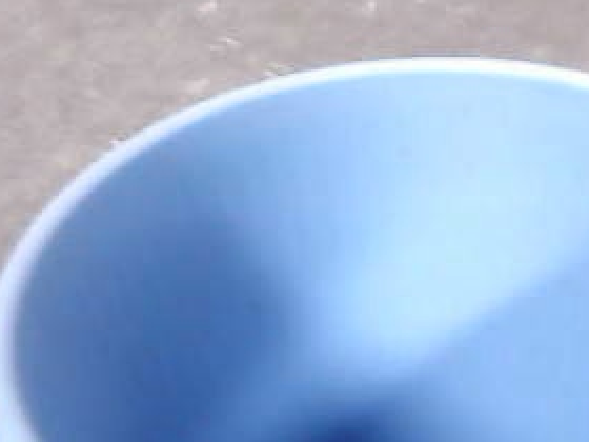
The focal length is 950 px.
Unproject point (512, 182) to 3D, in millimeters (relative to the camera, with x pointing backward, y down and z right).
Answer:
(-117, -5, 27)

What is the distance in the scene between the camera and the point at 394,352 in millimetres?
133

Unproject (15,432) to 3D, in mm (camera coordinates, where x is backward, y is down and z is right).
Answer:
(-77, 17, -22)

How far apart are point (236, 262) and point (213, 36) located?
1.620 feet

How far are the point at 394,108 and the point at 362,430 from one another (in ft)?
0.16

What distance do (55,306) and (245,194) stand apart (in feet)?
0.10

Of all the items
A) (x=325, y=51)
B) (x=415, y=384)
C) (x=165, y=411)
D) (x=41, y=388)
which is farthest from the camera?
(x=325, y=51)

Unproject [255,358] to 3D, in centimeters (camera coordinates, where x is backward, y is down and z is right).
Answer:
(-12.6, 1.8, -0.5)

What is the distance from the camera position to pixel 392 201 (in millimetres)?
123

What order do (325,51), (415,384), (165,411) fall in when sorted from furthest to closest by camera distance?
(325,51)
(415,384)
(165,411)

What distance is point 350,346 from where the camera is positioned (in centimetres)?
13.2

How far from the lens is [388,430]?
137mm

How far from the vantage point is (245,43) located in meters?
0.59

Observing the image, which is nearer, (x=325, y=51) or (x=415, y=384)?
(x=415, y=384)

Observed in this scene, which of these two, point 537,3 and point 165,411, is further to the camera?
point 537,3

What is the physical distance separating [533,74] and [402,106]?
1.6 cm

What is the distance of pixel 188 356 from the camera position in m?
0.12

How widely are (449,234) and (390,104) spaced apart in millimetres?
19

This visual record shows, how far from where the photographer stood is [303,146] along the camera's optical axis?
11.8 centimetres

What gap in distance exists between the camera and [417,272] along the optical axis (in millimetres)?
127

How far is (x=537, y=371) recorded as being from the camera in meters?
0.13

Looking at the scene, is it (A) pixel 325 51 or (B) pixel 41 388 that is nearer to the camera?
(B) pixel 41 388
